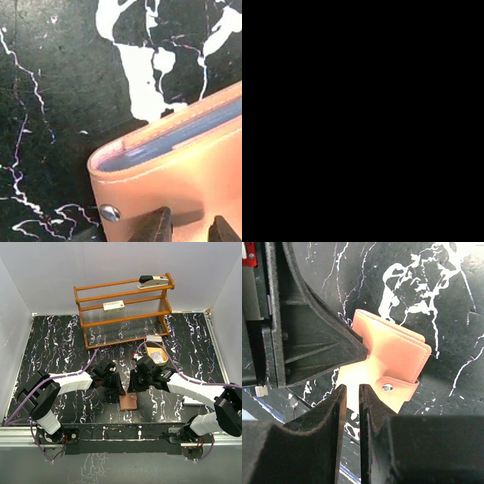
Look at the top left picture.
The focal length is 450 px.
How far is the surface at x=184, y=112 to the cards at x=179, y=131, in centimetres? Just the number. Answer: 0.7
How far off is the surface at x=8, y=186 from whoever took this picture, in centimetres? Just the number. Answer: 12.7
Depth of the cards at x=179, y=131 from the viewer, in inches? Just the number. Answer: 5.6
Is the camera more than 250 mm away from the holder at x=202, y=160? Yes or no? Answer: no
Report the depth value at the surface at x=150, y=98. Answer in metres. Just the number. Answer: 0.138
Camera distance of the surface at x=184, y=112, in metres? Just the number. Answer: 0.145
